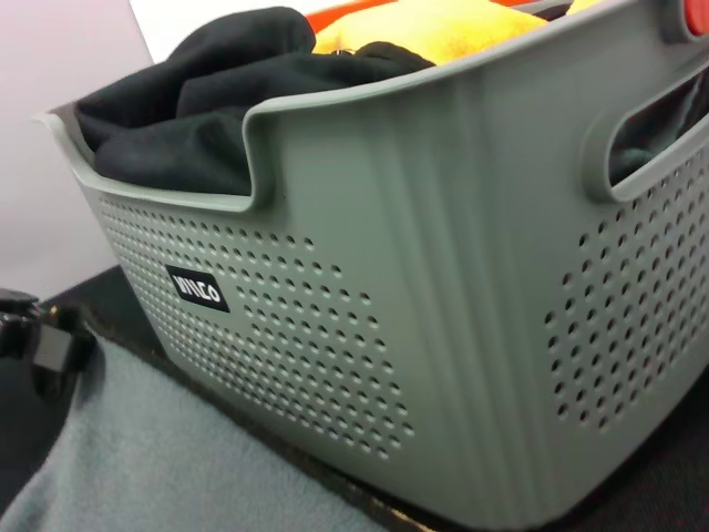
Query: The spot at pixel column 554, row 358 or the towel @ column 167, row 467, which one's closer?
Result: It's the spot at pixel column 554, row 358.
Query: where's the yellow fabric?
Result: The yellow fabric is in the grey-green basket.
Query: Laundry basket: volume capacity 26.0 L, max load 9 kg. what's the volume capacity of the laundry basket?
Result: 26.0 L
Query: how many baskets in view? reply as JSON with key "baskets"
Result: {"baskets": 1}
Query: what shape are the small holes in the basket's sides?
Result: round
